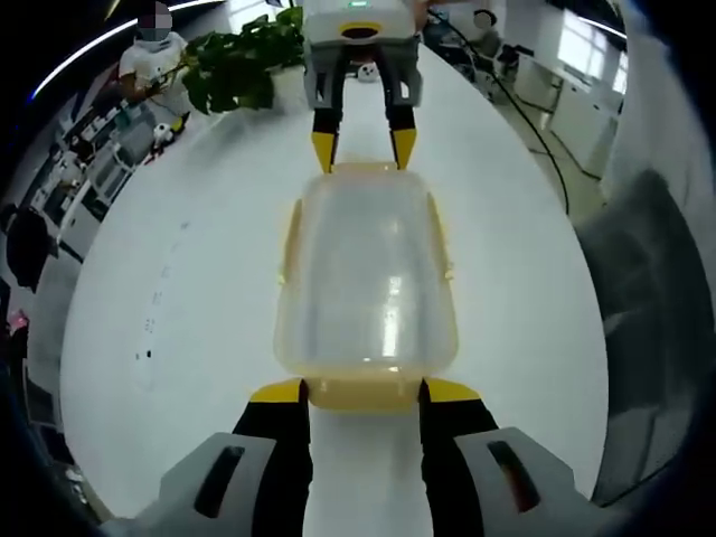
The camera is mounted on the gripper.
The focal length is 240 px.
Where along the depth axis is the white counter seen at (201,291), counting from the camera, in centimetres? 24.3 centimetres.
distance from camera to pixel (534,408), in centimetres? 15.6 centimetres.
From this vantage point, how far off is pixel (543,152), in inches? 61.8 inches.
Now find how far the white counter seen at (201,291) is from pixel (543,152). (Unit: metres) 2.580 metres.
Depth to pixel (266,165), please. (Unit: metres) 0.346 metres.
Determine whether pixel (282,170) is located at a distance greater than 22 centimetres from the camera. Yes.
